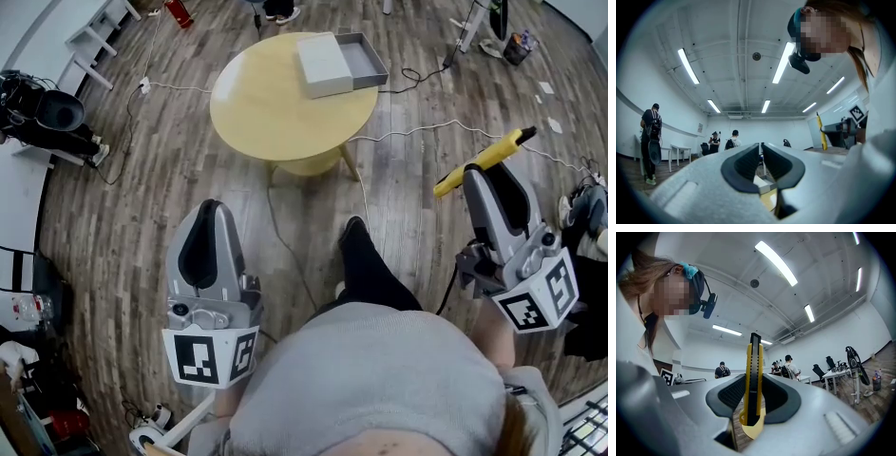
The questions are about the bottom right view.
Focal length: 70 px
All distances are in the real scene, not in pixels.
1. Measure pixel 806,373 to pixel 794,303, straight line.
3.5 m
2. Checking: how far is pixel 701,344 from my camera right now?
2.6 m
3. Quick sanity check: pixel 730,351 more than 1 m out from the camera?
yes
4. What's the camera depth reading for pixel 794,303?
2.3 m
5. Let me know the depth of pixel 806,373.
2.8 m
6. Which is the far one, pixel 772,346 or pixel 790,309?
pixel 772,346
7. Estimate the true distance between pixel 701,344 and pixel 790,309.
4.4 m
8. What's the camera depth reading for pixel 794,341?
3.6 m
